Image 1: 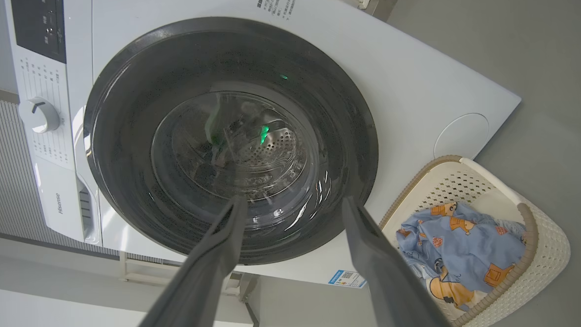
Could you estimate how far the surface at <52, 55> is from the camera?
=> 30.5 cm
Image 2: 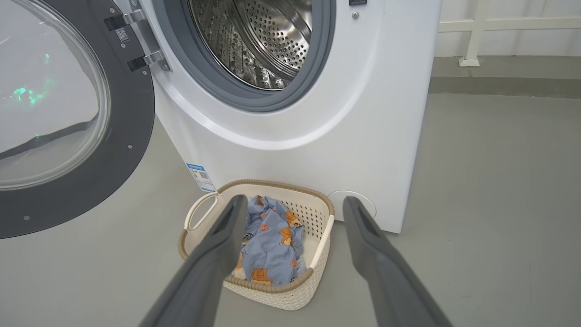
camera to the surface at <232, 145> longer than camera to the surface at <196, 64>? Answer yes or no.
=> Yes
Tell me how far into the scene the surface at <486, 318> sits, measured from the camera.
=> 38.0 cm
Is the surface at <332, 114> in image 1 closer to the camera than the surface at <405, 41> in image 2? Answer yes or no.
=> No
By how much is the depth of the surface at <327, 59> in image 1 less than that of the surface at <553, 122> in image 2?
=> 42.2 cm
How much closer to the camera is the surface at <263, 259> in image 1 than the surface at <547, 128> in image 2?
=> 19.2 cm
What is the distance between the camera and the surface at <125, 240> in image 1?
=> 48.8 cm
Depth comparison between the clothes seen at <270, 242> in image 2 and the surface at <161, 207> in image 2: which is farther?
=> The surface at <161, 207> in image 2
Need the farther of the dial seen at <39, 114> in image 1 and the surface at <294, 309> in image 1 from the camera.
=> The surface at <294, 309> in image 1
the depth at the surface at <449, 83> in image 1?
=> 37.8 cm
